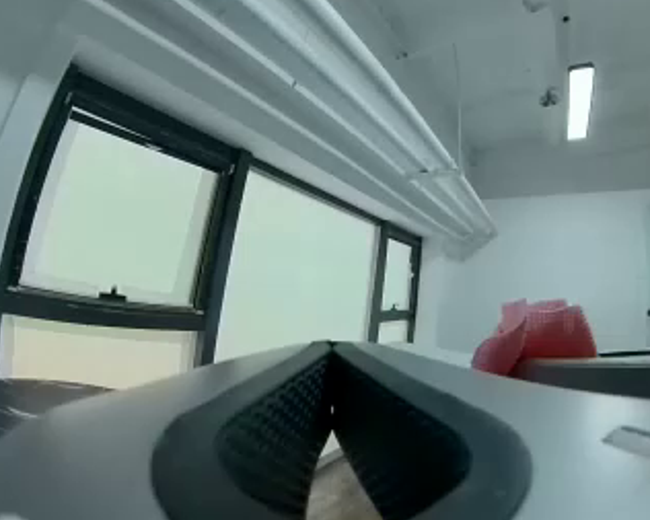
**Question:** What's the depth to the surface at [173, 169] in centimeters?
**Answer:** 136 centimeters

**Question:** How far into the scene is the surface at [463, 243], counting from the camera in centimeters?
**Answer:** 409 centimeters

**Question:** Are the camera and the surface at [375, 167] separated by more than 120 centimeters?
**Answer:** yes

